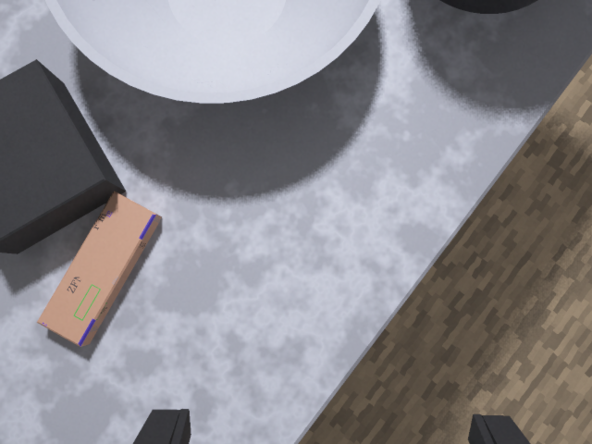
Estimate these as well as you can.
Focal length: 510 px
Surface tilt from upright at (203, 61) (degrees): 50
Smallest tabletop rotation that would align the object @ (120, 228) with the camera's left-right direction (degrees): 62
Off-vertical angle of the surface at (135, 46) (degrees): 45
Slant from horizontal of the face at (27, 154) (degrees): 0
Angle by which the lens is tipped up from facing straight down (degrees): 7
